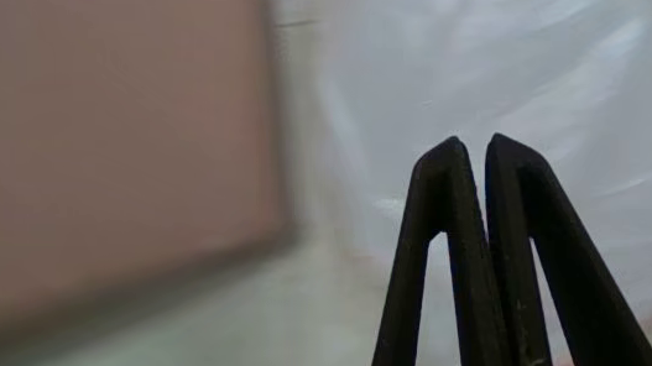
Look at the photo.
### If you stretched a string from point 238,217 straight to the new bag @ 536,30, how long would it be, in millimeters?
about 227 millimeters

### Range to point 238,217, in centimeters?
about 54 centimeters

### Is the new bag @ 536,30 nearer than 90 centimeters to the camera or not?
yes

